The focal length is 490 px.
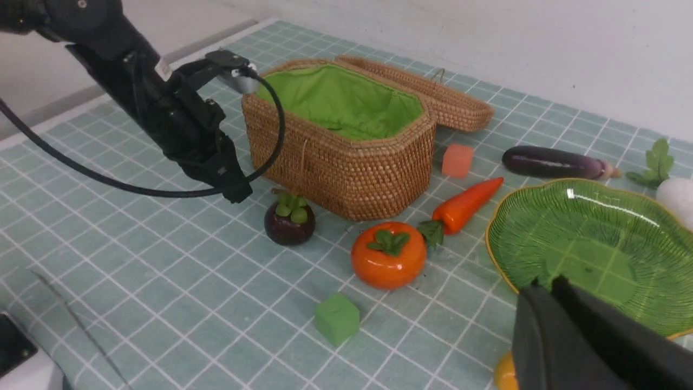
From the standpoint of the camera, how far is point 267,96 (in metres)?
0.698

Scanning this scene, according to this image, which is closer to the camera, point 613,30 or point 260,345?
point 260,345

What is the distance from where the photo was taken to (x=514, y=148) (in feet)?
2.378

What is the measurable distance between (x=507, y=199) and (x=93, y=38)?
48.3cm

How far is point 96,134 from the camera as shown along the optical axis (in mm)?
839

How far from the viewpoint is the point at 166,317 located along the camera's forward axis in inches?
21.80

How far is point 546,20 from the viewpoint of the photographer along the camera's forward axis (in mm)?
803

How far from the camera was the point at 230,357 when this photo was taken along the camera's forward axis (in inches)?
20.23

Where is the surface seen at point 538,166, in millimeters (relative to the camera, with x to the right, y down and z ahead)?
(261, -54, 708)

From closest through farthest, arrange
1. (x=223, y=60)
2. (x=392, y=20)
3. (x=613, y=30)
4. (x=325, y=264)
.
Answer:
(x=223, y=60)
(x=325, y=264)
(x=613, y=30)
(x=392, y=20)

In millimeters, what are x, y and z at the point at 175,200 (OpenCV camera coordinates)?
(-260, -5, 705)

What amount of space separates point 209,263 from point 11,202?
1.120 feet

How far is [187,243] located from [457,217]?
351mm

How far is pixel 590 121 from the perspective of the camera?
2.710ft

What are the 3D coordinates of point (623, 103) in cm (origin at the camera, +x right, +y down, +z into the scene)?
(43.9, -16.6, 81.3)

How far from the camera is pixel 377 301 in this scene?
0.560m

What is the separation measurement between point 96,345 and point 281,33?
813 mm

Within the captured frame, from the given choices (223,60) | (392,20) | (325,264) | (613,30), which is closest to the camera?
(223,60)

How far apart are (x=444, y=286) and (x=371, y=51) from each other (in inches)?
24.91

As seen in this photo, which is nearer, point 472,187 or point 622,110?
point 472,187

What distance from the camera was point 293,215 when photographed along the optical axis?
604mm

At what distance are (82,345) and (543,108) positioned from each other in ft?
2.528

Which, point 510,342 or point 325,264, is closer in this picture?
point 510,342
